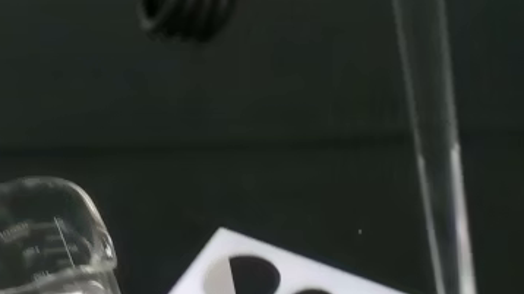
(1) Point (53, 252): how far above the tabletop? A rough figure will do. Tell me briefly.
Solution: Point (53, 252) is 5 cm above the tabletop.
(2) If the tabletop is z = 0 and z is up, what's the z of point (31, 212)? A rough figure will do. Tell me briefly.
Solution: Relative to the tabletop, the height of point (31, 212) is 8 cm.
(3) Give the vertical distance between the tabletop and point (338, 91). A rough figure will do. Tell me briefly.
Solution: Point (338, 91) is 0 cm above the tabletop.
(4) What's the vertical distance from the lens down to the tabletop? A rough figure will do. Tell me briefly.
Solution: The camera is 36 cm above the tabletop.
